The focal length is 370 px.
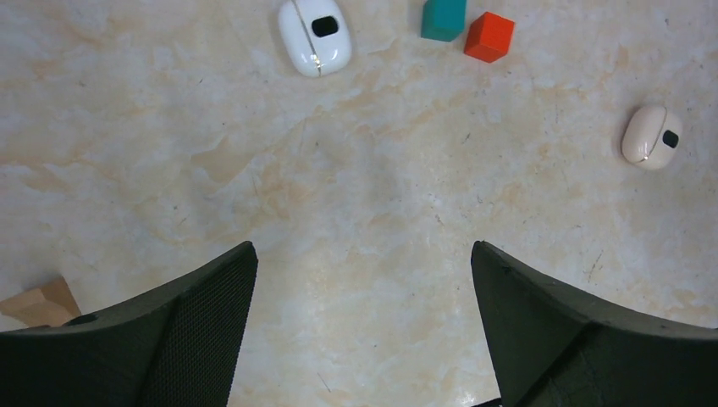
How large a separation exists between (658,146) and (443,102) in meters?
0.191

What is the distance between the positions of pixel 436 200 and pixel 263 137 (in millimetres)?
142

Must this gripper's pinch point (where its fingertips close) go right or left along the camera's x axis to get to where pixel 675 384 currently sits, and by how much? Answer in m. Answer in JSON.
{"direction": "right", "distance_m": 0.046}

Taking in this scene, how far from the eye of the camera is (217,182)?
0.262 metres

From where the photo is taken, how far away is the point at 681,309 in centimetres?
35.7

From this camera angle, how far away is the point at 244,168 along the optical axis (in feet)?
0.869

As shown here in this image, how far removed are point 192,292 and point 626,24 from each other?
0.401 metres

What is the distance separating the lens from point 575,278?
1.080ft

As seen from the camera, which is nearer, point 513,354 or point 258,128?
point 513,354

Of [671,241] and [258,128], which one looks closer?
[258,128]

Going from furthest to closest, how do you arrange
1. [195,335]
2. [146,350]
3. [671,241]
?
[671,241] > [195,335] > [146,350]

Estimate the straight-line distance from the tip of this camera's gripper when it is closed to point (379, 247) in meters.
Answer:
0.142

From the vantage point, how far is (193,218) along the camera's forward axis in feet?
0.854

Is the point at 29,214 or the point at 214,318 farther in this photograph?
the point at 29,214

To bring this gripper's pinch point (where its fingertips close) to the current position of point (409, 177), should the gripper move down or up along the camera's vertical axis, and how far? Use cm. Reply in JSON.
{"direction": "up", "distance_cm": 4.0}

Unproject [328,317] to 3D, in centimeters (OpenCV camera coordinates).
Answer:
(-2.9, 8.9, 28.6)

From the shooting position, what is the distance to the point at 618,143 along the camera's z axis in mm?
328

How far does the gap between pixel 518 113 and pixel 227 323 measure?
11.08 inches

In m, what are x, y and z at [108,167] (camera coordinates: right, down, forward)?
(-0.175, -0.025, 0.247)

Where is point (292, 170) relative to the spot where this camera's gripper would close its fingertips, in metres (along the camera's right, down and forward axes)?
(-0.054, -0.044, 0.123)

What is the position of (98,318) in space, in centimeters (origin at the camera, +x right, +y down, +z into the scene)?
(-5.4, 2.3, 7.3)

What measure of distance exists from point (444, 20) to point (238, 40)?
14.7cm

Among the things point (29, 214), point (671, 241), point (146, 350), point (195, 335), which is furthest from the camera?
point (671, 241)

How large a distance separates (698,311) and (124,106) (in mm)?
537

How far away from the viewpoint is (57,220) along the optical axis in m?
0.243

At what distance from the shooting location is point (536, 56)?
0.305 m

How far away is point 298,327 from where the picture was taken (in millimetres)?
282
